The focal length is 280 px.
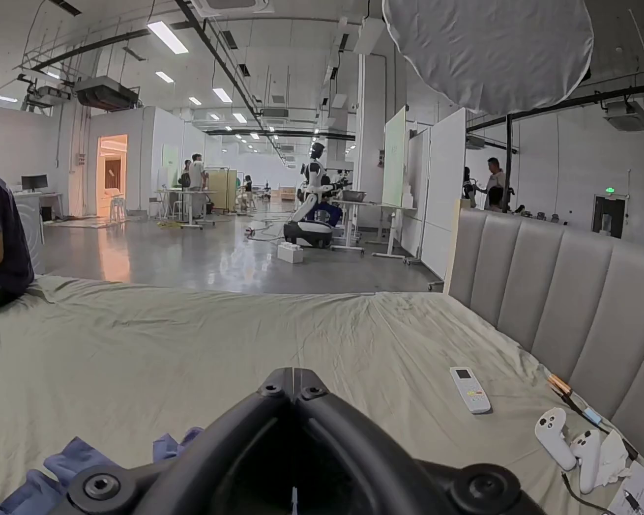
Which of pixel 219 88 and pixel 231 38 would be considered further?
pixel 219 88

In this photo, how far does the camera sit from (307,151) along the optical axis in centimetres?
662.3

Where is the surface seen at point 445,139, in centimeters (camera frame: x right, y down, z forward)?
(138.0, -128.3, 272.7)

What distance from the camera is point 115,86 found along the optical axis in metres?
4.495

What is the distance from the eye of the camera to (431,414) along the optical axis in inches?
17.34

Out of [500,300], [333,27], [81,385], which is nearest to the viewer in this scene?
[81,385]

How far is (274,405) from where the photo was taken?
8.2 centimetres

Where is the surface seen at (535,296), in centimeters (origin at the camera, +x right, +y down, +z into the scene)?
(57.2, 10.5, 60.5)

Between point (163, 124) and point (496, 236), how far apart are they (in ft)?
25.050

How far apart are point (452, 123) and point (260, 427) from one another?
3138 millimetres

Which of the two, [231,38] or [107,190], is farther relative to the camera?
[107,190]

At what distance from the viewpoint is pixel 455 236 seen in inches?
40.25

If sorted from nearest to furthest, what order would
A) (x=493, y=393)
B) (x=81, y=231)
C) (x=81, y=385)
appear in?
(x=81, y=385), (x=493, y=393), (x=81, y=231)

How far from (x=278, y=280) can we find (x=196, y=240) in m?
2.243

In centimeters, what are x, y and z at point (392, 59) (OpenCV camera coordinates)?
(171.9, -449.5, 523.1)

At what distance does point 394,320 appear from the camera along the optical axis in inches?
32.84

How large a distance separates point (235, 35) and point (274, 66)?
1.326 meters

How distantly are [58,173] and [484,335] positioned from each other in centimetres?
841.8

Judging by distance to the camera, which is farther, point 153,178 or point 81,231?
point 153,178

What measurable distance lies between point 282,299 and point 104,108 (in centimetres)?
767.1

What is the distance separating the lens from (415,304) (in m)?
0.959

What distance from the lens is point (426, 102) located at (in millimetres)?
5679

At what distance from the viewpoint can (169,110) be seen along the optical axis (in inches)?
241.19
